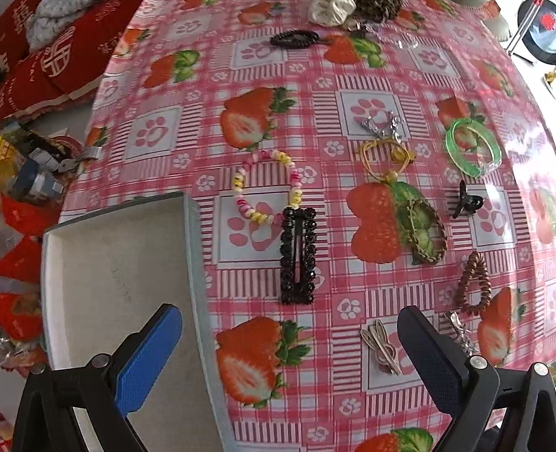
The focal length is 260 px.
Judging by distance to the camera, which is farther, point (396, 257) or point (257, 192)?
point (257, 192)

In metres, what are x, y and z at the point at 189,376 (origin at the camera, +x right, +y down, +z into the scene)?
(-0.081, 0.134, 0.194)

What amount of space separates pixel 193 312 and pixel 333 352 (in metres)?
0.120

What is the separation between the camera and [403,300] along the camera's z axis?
7.88 inches

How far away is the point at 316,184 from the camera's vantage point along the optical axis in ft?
0.765

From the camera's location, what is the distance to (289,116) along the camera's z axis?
0.254m

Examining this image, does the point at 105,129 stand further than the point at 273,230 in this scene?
Yes

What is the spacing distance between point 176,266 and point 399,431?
0.266 metres

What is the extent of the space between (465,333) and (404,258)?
101 mm

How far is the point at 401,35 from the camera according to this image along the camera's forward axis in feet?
0.935

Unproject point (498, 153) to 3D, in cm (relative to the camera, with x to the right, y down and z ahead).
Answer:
(25.7, -8.8, 21.0)

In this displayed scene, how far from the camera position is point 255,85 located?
10.67 inches

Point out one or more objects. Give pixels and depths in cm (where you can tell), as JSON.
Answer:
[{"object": "braided green-and-tan bracelet", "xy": [423, 231]}, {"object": "shallow white tray", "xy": [118, 264], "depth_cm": 22.5}, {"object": "pastel bead bracelet", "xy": [269, 187]}, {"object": "leopard scrunchie", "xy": [377, 3]}, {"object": "pink strawberry-print tablecloth", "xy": [369, 85], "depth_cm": 26.0}, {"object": "black beaded hair clip", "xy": [298, 256], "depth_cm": 20.5}]

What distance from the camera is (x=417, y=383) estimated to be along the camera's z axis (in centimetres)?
17.9

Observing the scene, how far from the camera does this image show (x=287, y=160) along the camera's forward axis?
0.233 m

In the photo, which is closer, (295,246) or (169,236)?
(295,246)

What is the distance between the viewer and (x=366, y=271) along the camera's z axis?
0.210m

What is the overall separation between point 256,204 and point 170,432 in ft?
0.809
